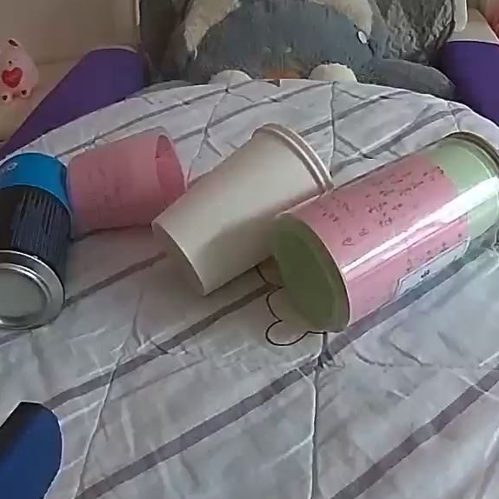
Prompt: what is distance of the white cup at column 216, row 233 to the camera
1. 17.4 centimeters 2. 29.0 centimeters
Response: 2

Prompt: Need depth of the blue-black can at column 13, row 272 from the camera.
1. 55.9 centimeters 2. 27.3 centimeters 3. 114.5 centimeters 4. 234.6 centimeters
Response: 2

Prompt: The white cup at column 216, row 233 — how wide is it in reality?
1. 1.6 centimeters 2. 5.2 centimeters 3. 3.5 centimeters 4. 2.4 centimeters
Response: 2

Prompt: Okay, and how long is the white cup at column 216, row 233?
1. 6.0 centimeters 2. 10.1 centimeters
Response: 2

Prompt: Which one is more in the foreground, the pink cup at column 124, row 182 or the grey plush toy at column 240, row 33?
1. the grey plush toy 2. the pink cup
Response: 2

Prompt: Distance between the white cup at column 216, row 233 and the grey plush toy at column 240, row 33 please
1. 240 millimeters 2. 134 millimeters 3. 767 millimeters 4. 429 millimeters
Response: 3

